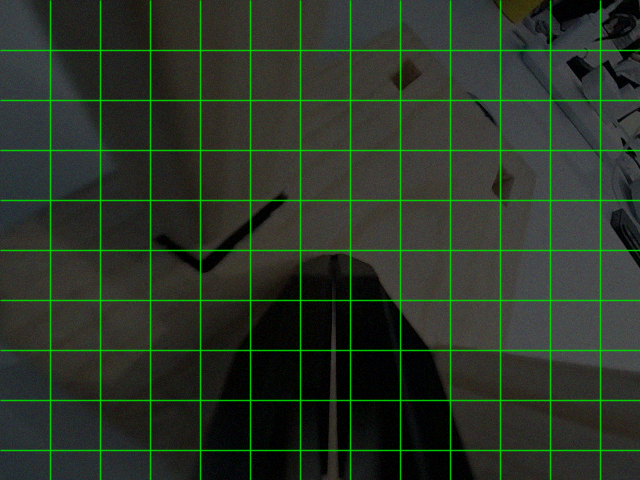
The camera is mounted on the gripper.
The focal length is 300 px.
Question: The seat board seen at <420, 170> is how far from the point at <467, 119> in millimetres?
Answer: 65

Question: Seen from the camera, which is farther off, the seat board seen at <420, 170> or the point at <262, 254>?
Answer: seat board seen at <420, 170>

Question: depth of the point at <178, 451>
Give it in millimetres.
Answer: 69

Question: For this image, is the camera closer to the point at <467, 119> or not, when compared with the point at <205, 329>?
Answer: no

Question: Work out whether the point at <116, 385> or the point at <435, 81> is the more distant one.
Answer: point at <435, 81>

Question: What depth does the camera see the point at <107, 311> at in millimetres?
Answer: 73

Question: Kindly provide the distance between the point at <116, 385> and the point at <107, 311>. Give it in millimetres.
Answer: 17

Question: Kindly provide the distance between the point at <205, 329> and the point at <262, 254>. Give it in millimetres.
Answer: 28

